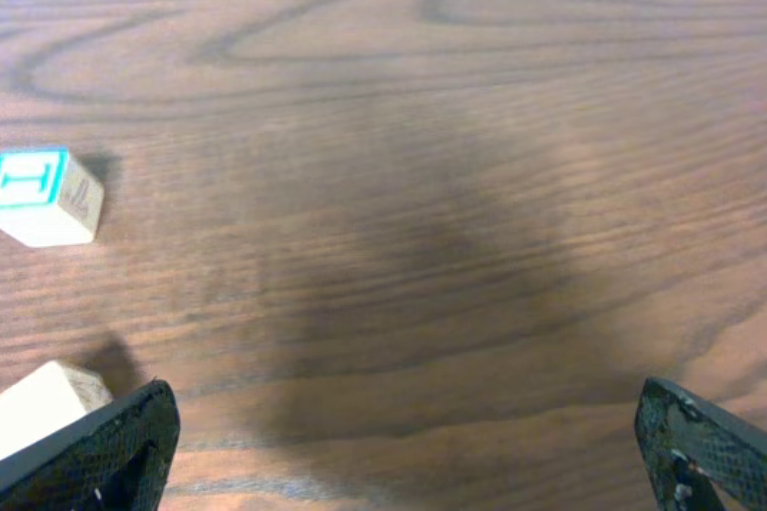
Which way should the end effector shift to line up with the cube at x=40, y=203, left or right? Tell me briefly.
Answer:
Left, as far as I can tell.
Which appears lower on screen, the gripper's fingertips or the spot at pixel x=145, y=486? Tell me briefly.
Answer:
The spot at pixel x=145, y=486 is lower in the photo.
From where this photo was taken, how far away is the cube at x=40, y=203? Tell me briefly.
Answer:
It's 7.3 inches away.
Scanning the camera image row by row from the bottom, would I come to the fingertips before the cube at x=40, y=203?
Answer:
Yes.
